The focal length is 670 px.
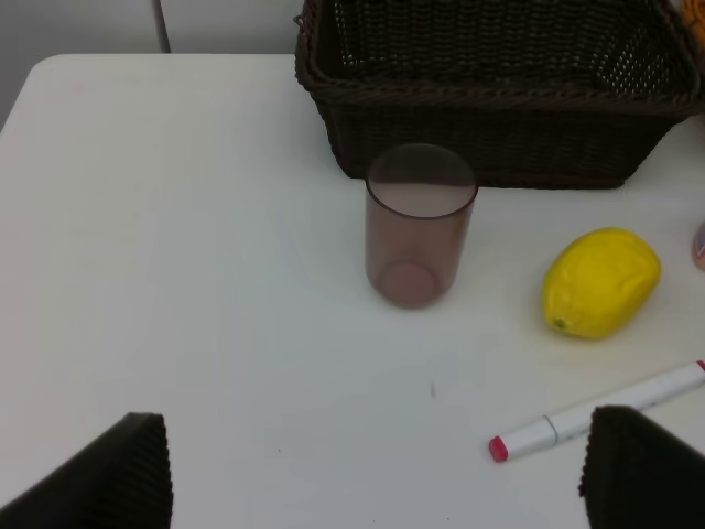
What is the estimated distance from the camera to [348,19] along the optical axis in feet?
1.950

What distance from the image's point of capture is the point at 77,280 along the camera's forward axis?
0.465m

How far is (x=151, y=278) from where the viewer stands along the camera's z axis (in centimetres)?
46.8

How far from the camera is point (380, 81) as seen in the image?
0.619m

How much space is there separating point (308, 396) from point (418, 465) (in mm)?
78

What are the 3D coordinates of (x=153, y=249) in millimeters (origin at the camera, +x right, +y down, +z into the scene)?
(-149, -14, 486)

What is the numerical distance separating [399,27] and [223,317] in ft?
1.040

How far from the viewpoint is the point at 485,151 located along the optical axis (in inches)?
19.59

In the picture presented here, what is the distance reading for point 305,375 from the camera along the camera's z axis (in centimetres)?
42.0

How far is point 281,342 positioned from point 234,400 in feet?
0.163

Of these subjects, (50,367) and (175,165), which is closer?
(50,367)

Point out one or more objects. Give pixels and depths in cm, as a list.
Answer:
- cup [419,226]: 38.2 cm

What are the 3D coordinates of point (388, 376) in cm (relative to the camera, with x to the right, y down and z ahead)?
(1.9, 6.8, 42.1)

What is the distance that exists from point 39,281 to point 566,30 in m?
0.471

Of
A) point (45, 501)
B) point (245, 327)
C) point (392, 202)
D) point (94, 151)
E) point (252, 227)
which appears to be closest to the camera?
point (45, 501)

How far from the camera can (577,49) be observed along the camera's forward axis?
0.597m

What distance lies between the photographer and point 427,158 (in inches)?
16.15

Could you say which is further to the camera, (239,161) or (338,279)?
(239,161)
